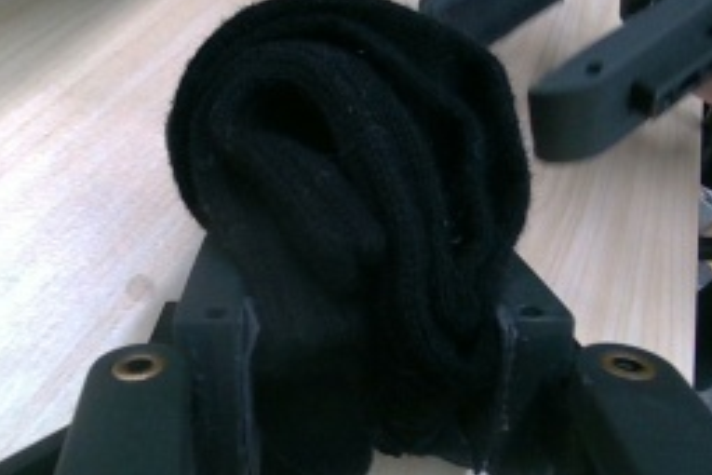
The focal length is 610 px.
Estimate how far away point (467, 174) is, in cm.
7.1
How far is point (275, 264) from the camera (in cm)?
7.1
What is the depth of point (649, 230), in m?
0.219
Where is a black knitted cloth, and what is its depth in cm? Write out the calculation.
Location: (350, 166)
Edges: (240, 270), (526, 193)
Span in pixels = √((526 - 240)² + (270 - 193)²) = 296 px
Actual span ≈ 3.6 cm
Depth = focal length · actual span / span in pixels = 610 · 3.6 / 296 = 7.4 cm
